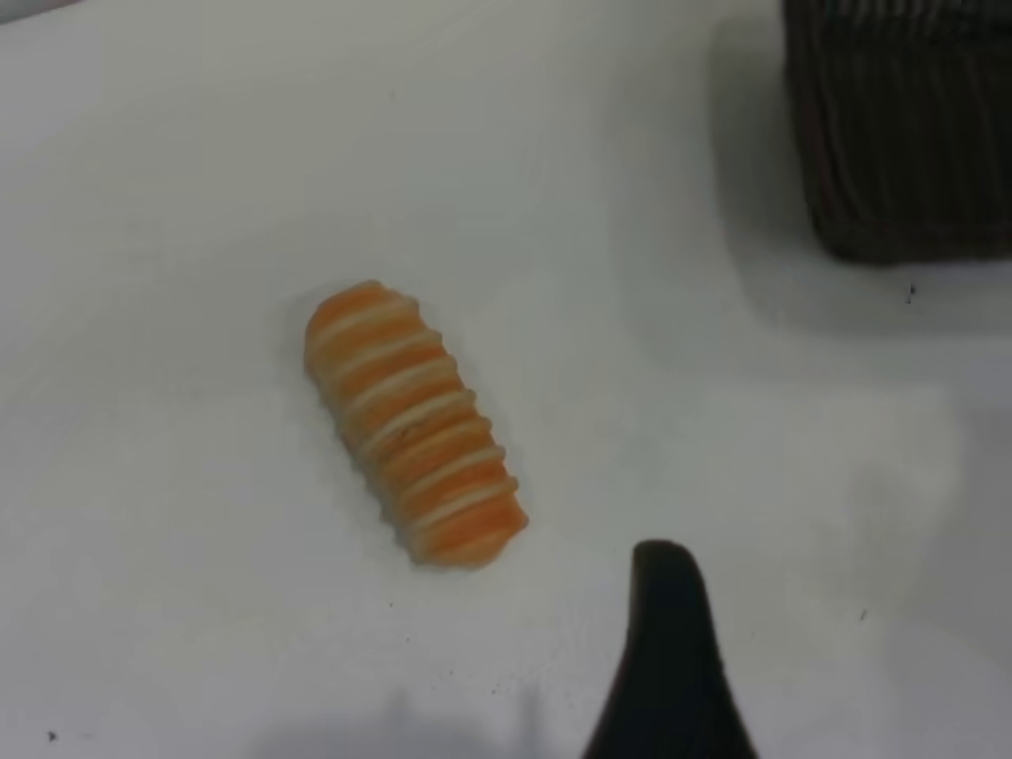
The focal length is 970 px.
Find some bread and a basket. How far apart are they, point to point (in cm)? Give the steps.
Bread: at (415, 424), depth ≈ 43.9 cm
Basket: at (910, 133), depth ≈ 55.8 cm
Difference across the image ≈ 31.5 cm
Depth difference = 55.8 − 43.9 = 11.9 cm
Distance = √(difference across the image² + depth difference²) = √(31.5² + 11.9²) = 33.7 cm
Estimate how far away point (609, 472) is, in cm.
48.5
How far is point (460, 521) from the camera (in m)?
0.426
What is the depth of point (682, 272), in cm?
52.5
